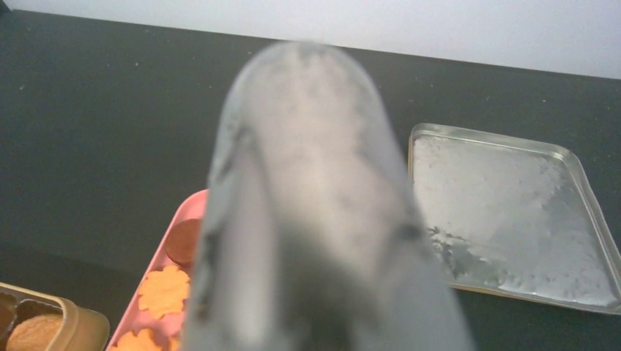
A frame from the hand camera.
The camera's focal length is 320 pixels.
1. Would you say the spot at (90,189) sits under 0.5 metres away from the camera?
yes
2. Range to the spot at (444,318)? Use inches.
about 10.2 inches
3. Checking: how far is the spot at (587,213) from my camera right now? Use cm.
about 31.3 centimetres
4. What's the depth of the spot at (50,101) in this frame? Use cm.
about 43.1 centimetres
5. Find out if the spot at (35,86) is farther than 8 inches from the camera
yes
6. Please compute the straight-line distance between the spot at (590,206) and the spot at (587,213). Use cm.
about 1.0 centimetres
